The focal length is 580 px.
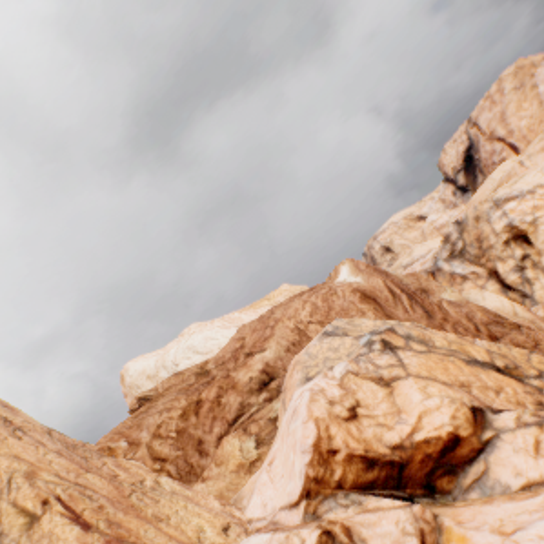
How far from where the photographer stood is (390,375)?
15503 millimetres

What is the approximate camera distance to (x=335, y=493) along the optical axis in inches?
508

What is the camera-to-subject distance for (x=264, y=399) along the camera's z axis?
69.3 ft

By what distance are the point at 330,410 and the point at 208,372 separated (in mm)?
12561

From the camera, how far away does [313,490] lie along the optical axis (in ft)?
42.8

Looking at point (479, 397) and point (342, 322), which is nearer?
point (479, 397)

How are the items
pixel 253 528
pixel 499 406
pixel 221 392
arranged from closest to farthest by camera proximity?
pixel 253 528, pixel 499 406, pixel 221 392

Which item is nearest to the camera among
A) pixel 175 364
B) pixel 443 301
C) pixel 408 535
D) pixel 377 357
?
pixel 408 535

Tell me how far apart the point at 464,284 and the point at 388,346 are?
37.1 m

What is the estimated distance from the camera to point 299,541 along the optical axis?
460 inches

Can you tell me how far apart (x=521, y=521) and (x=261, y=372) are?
12531 millimetres

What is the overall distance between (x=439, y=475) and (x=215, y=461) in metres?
7.39

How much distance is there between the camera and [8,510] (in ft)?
31.9

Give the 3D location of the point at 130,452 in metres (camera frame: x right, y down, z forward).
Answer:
(-5.24, 6.74, 20.71)

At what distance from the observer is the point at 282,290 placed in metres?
38.7

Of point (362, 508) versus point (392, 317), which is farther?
point (392, 317)

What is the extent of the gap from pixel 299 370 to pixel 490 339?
37.5ft

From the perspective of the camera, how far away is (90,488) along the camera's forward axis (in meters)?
11.8

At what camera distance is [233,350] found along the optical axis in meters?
25.0

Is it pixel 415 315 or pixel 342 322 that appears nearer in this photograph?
pixel 342 322

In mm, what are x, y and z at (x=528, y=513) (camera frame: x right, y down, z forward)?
(4865, 4620, 10468)

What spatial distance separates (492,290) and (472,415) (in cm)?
3803

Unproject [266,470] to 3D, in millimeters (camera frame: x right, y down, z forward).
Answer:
(-155, 5729, 15958)
